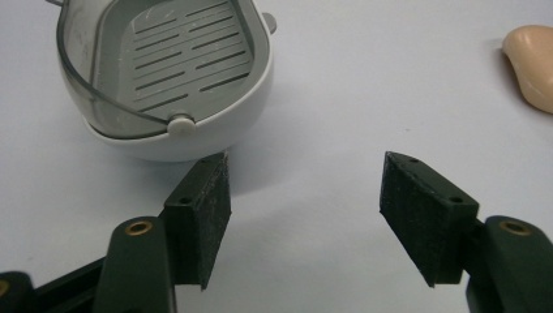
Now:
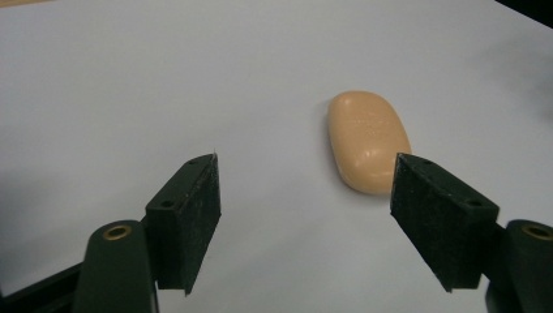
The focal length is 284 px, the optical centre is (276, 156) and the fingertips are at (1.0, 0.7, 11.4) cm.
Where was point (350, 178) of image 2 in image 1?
[542, 91]
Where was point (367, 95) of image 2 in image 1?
[547, 31]
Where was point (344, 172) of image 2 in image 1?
[536, 87]
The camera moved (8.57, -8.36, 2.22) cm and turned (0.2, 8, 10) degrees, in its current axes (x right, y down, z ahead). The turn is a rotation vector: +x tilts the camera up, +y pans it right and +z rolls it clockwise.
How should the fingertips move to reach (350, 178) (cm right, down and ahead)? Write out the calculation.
Same point in image 1: (542, 91)
Lens distortion: small
With the camera's turn undone = (542, 91) rotated by (-0.2, -8, -10) degrees = (463, 62)
Shift in y = 62 − 178 = -116 px
Pixels from centre = 62 − 156 = -94 px
Depth = (focal length × move down − pixels from centre × move ahead) ÷ shift = (284 × (-8.36) − (-94) × 2.22) ÷ (-116) = (-2374.24 − (-208.68)) ÷ (-116) = -2165.56 ÷ (-116) = 18.7 cm
Right of the camera = (x − centre x) × depth ÷ focal length = (350 − 276) × 18.7 ÷ 284 = 4.9 cm
Down from the camera = (y − centre y) × depth ÷ focal length = (178 − 156) × 18.7 ÷ 284 = 1.4 cm
From the fingertips = (right, down, depth) − fingertips = (4.9, 1.4, 18.7) − (1.0, 0.7, 11.4) = (3.9, 0.7, 7.3) cm
Between the fingers? no
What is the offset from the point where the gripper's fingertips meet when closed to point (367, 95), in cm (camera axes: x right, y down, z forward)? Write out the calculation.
Same point in image 1: (547, 31)
Lens distortion: small
With the camera's turn undone = (547, 31) rotated by (-0.2, -8, -10) degrees = (458, 8)
Shift in x = 458 − 367 = 91 px
Pixels from centre = 458 − 276 = 182 px
Depth = (focal length × move right − pixels from centre × move ahead) ÷ shift = (284 × 8.57 − 182 × 2.22) ÷ 91 = (2433.88 − 404.04) ÷ 91 = 2029.84 ÷ 91 = 22.3 cm
Right of the camera = (x − centre x) × depth ÷ focal length = (367 − 276) × 22.3 ÷ 284 = 7.1 cm
Down from the camera = (y − centre y) × depth ÷ focal length = (95 − 156) × 22.3 ÷ 284 = -4.8 cm
From the fingertips = (right, down, depth) − fingertips = (7.1, -4.8, 22.3) − (1.0, 0.7, 11.4) = (6.1, -5.5, 10.9) cm
Between the fingers? no
